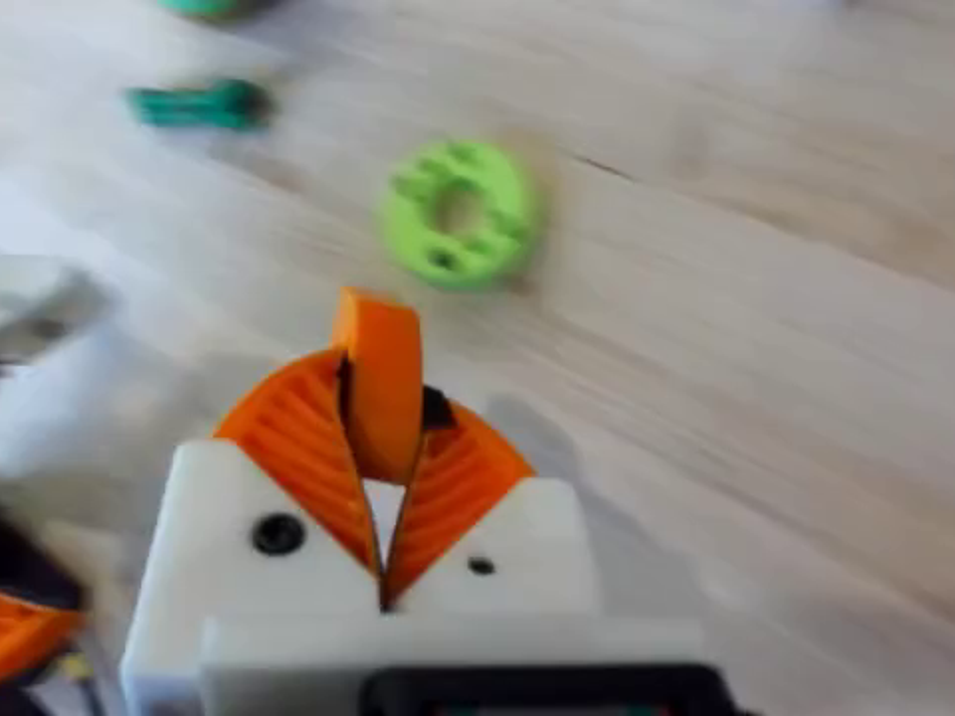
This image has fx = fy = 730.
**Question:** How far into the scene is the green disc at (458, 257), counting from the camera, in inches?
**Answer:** It's roughly 16.1 in from the lens.

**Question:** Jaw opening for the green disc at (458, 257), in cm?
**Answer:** Maybe 9.0 cm.

